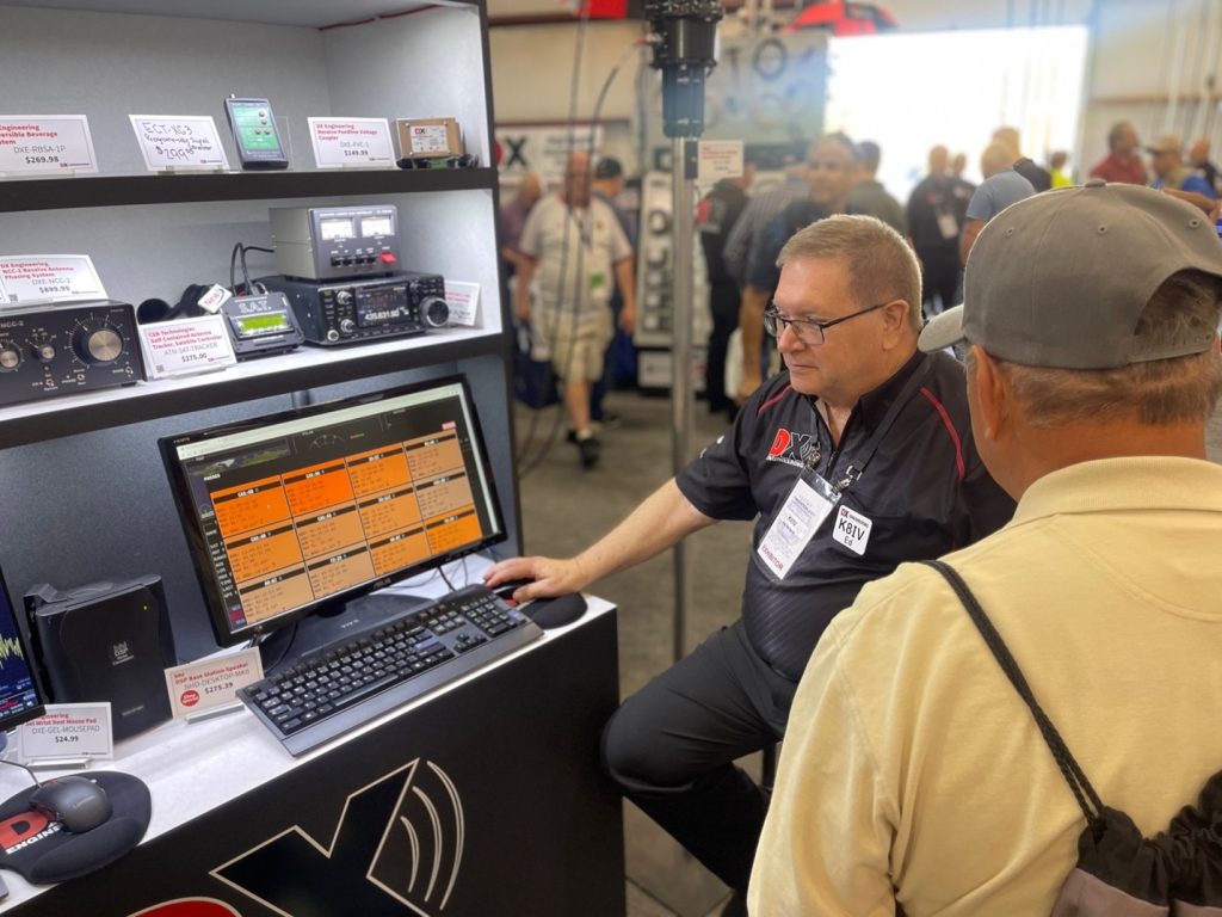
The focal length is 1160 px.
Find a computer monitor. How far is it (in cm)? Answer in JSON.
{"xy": [329, 502], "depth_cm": 163.9}
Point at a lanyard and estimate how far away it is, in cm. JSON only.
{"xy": [877, 430], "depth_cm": 159.9}
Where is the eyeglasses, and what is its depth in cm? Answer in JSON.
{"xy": [808, 324], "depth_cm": 160.9}
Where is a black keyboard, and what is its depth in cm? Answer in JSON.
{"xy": [386, 666], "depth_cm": 155.0}
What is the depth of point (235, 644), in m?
1.560
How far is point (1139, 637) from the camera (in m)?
0.947
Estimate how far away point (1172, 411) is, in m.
0.976
